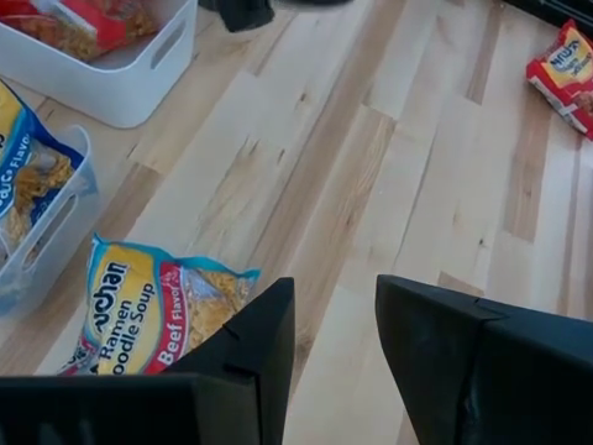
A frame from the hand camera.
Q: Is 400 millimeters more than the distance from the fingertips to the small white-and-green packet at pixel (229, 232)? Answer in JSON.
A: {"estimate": null}
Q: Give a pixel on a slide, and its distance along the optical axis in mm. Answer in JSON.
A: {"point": null, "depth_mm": null}
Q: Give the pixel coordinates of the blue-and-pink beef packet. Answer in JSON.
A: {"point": [140, 308]}
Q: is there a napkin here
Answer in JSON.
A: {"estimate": false}
